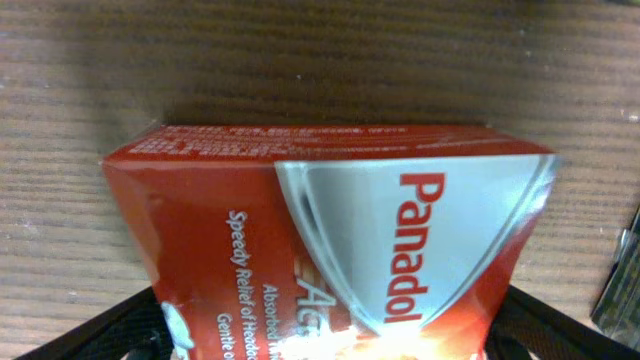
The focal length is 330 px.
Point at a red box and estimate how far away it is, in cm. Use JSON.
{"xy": [332, 236], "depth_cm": 6.3}
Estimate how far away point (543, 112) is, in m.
0.09
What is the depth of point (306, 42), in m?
0.08
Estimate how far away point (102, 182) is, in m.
0.09
